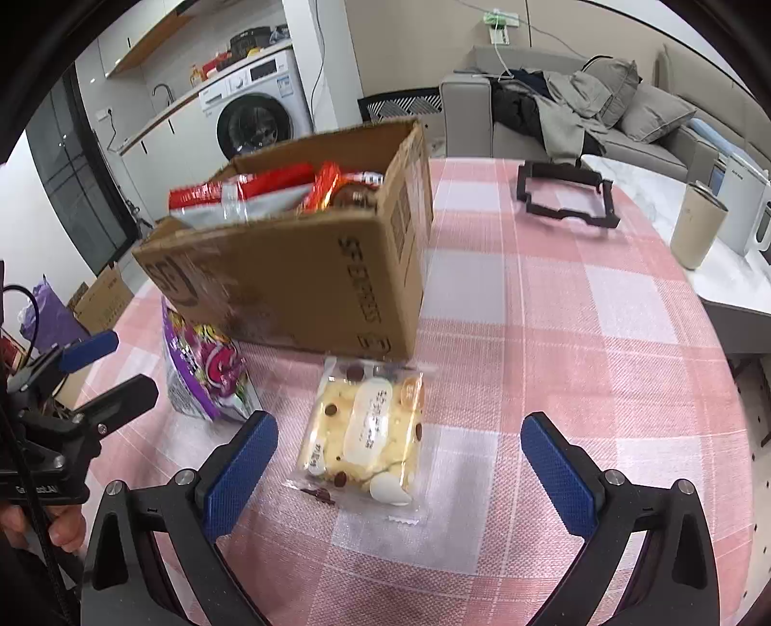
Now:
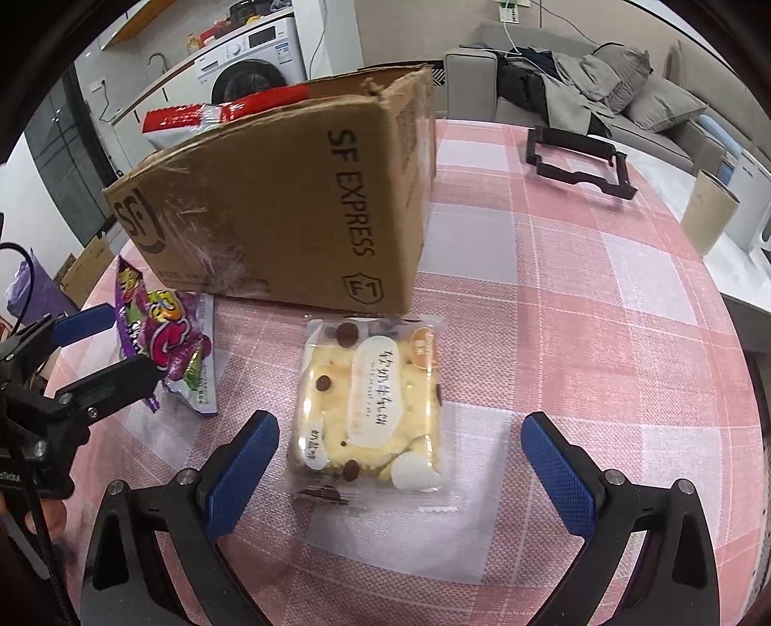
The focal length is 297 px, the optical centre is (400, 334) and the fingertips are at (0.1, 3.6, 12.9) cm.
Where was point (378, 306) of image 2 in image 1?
[385, 354]
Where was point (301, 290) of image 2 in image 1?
[322, 341]
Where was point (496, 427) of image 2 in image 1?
[483, 445]
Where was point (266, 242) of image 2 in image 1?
[292, 308]
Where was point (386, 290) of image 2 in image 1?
[392, 344]
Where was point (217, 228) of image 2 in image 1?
[246, 294]
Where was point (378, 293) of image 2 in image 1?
[386, 346]
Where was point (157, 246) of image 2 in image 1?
[190, 302]
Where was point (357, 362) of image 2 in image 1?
[359, 397]
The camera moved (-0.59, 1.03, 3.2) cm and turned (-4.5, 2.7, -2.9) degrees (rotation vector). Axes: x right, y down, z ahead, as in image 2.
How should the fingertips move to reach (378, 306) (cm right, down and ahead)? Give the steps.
Match in image 1: (385, 354)
Lens distortion: small
Without the rotation = (385, 354) rotated by (4.5, -2.7, 2.9) degrees = (371, 330)
Shift in y = 330 - 306 = 24 px
Pixels from centre = 330 - 334 = -4 px
Depth = (focal length * move down - pixels from centre * move ahead) / shift = (297 * 1.03 - (-4) * 3.2) / 24 = (305.91 - (-12.8)) / 24 = 318.71 / 24 = 13.3 cm
Right of the camera = (x - centre x) * depth / focal length = (378 - 400) * 13.3 / 297 = -1.0 cm
Down from the camera = (y - centre y) * depth / focal length = (306 - 334) * 13.3 / 297 = -1.3 cm
Offset = (right, down, depth) - fingertips = (-1.0, -1.3, 13.3) - (0.1, 3.6, 12.9) = (-1.1, -4.9, 0.4) cm
Is that point where the fingertips would close? no
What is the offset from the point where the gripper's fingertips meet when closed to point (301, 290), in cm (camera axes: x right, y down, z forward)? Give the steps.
Match in image 1: (322, 341)
Lens distortion: too large to triangulate
Depth ~ 13.9 cm
Right of the camera ~ -4.8 cm
Down from the camera ~ -2.2 cm
Offset = (right, down, depth) - fingertips = (-4.8, -2.2, 13.9) - (0.1, 3.6, 12.9) = (-4.9, -5.8, 1.0) cm
Is that point where the fingertips would close? no
